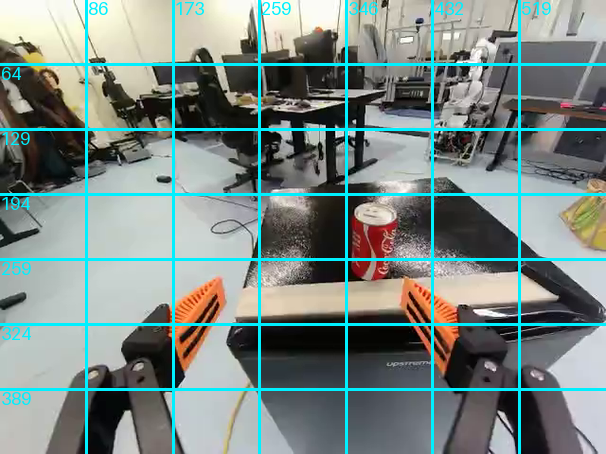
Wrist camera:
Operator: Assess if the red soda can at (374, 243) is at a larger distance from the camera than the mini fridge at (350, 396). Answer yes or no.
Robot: No.
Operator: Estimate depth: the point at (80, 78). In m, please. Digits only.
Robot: 3.92
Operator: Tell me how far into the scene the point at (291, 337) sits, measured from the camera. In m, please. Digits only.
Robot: 0.30
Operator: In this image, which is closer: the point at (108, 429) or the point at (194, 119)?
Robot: point at (108, 429)
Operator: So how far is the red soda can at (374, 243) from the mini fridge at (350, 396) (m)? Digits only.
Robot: 0.27
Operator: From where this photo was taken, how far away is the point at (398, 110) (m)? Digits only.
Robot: 5.26
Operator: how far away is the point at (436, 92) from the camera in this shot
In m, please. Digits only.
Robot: 4.90
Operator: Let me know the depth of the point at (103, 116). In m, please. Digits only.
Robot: 4.51
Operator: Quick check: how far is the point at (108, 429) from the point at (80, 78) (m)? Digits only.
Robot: 6.34
